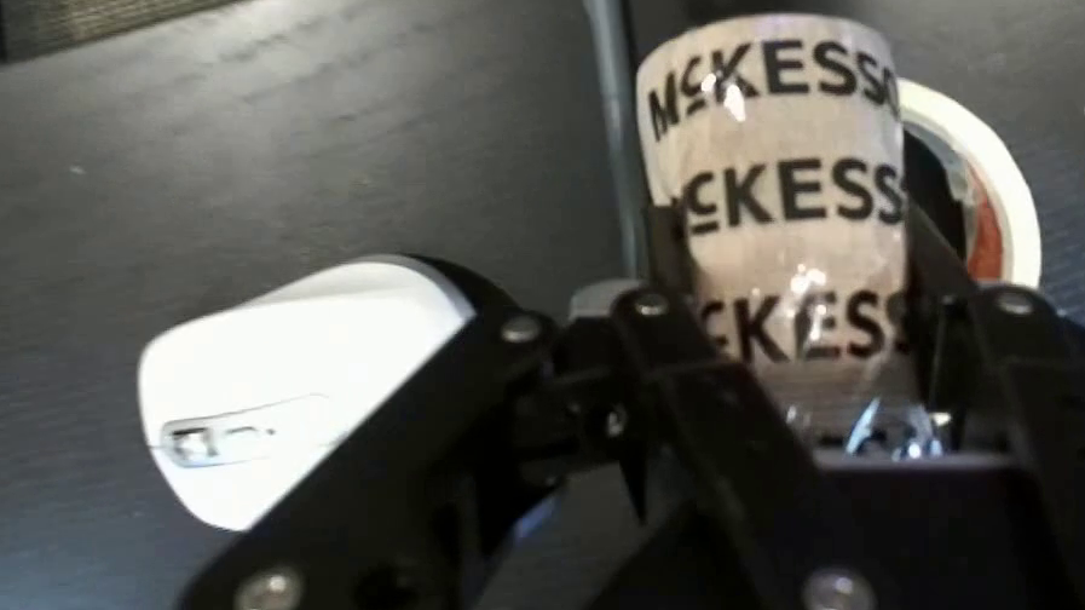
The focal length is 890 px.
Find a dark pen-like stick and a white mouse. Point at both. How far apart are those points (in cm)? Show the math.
Dark pen-like stick: pixel (611, 59), depth ≈ 24.2 cm
White mouse: pixel (292, 386), depth ≈ 22.1 cm
Difference across the image ≈ 11.5 cm
Depth difference = 24.2 - 22.1 = 2.1 cm
Total distance = sqrt(difference across the image^2 + depth difference^2) = sqrt(11.5^2 + 2.1^2) = 11.7 cm
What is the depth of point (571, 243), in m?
0.249
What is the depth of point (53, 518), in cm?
26.4
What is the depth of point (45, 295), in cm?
25.9
